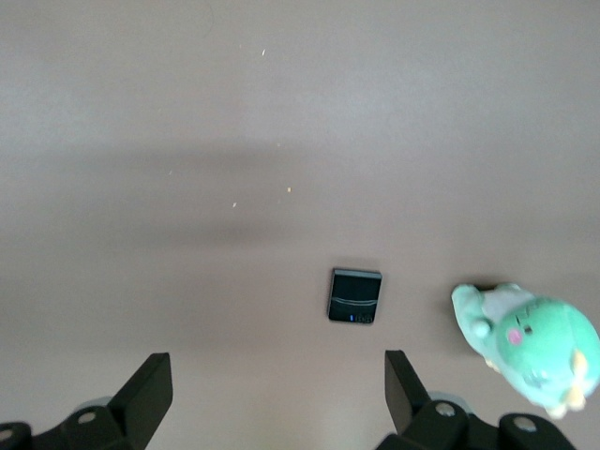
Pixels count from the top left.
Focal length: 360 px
Estimate how far from the lens pixel (149, 125) is. Measure in cm. Number only.
Answer: 48.9
Of pixel (427, 386) and pixel (234, 140), which is a longer way from the camera?
Answer: pixel (427, 386)
What's the range from the camera to pixel (572, 310) (cm)? Number only.
Answer: 39.1
Of pixel (82, 411) and pixel (384, 161), which has the smaller depth?
Answer: pixel (82, 411)
Where along the depth axis is pixel (188, 347), counting from the camera (cm)? Number only.
Answer: 57.6
